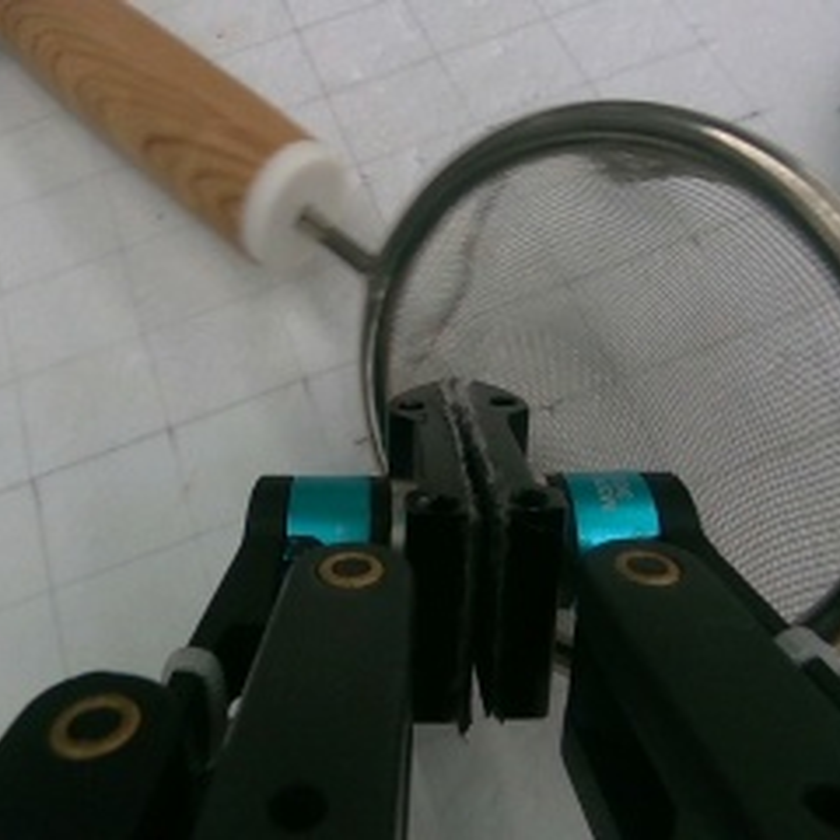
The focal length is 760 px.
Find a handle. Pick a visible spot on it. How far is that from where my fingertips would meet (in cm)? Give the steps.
Where the fingertips would meet: at (432, 475), depth ~ 11.2 cm
Handle: at (239, 166), depth ~ 11.9 cm
Ahead = object depth - fingertip depth = 11.9 - 11.2 = 0.7 cm
Right of the fingertips ~ -3.0 cm
Down from the fingertips ~ -4.8 cm
Total distance = sqrt(ahead**2 + right**2 + down**2) = sqrt(0.7**2 + (-3.0)**2 + (-4.8)**2) = 5.7 cm
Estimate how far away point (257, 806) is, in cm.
4.6
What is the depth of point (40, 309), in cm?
13.8
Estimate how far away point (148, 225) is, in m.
0.143
